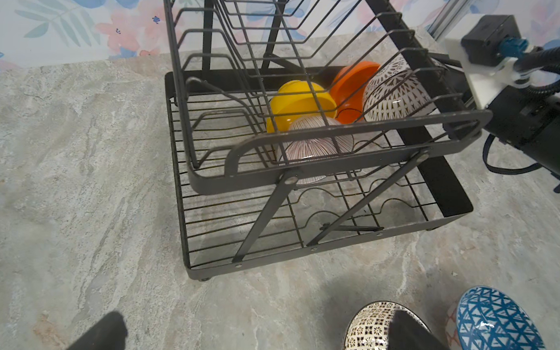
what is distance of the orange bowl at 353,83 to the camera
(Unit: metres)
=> 0.462 m
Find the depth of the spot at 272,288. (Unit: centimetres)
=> 36.2 cm
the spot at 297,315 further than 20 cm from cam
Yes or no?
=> Yes
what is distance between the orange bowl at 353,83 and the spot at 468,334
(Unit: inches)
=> 14.8 in
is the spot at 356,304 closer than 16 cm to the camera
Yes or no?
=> No
